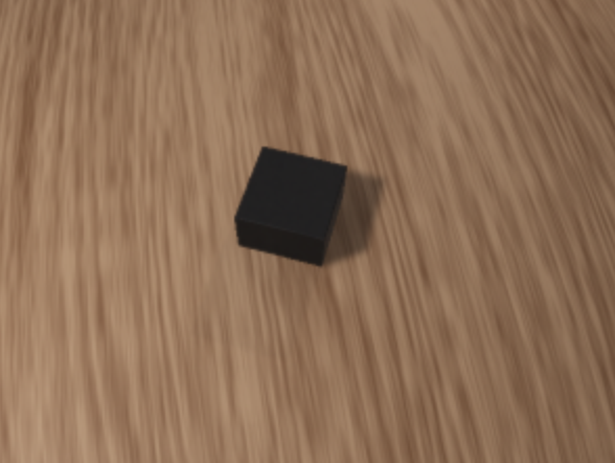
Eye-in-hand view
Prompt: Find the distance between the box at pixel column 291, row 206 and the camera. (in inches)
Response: 16.9 inches

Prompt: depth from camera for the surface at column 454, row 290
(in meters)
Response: 0.446 meters

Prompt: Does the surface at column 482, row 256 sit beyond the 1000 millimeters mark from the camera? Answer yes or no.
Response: no

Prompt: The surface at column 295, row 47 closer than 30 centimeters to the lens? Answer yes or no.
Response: no

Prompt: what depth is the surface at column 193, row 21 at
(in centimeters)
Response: 58.1 centimeters

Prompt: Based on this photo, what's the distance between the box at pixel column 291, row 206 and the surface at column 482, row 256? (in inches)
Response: 5.9 inches

